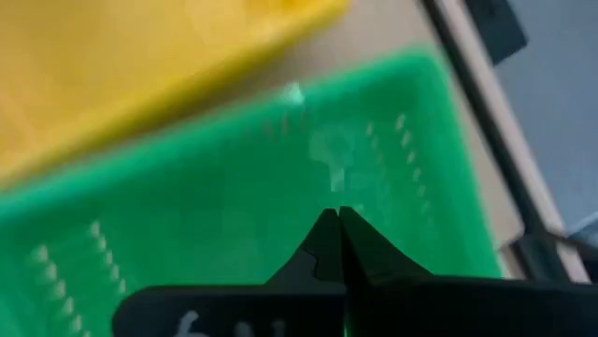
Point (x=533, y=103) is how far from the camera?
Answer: 1090 millimetres
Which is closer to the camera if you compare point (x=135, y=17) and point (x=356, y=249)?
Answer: point (x=356, y=249)
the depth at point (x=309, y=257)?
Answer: 68 millimetres
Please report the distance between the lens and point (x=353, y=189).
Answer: 171 millimetres
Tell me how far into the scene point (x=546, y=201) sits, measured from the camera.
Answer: 205 millimetres
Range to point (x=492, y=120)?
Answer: 190 millimetres
